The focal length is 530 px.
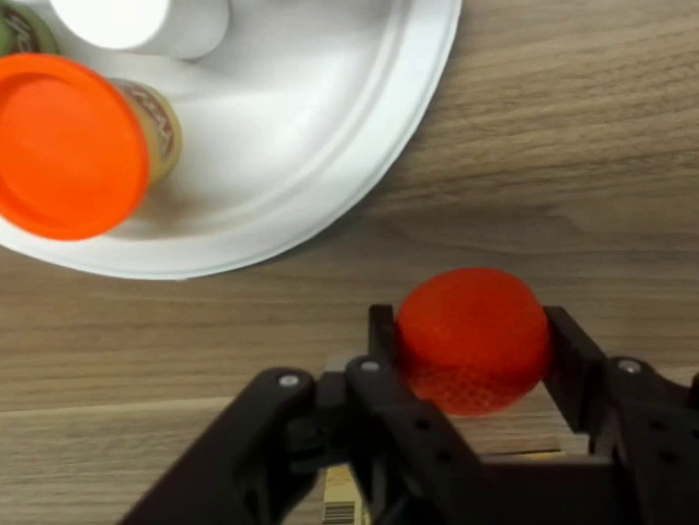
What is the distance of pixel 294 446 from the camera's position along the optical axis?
113 millimetres

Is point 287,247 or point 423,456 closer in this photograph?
point 423,456

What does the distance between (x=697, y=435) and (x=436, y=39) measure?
131 millimetres

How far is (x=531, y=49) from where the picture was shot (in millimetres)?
187

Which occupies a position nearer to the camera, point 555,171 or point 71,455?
point 555,171

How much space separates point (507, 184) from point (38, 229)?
159mm

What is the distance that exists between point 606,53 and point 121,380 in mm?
237

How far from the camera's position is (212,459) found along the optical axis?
3.71 inches

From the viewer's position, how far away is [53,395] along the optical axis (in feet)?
0.811

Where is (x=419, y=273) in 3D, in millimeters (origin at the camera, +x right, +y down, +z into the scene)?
(29, 5, 219)

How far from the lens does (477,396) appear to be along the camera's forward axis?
0.142 m

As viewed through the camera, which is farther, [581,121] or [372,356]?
[581,121]

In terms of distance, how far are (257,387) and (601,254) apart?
157 mm

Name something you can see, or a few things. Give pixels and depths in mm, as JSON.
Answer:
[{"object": "white plate", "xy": [281, 131], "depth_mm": 198}]

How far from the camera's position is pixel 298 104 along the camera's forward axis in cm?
19.5

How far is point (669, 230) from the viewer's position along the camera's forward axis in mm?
207

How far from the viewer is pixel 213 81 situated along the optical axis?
0.195m

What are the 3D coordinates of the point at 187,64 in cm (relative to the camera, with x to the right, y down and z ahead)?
(-5.8, -7.1, 19.4)
